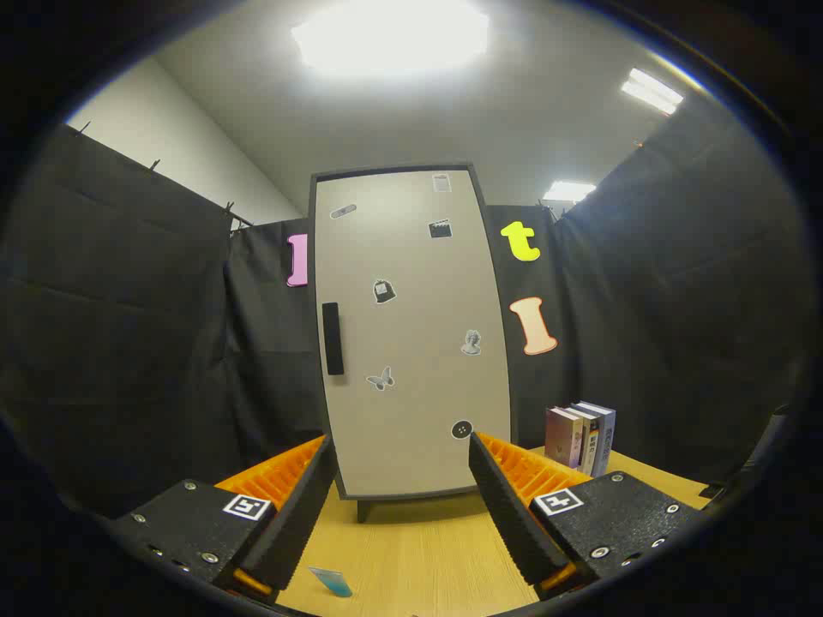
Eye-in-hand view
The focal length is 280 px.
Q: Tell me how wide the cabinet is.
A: around 34.0 cm
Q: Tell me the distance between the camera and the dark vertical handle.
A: around 49.8 cm
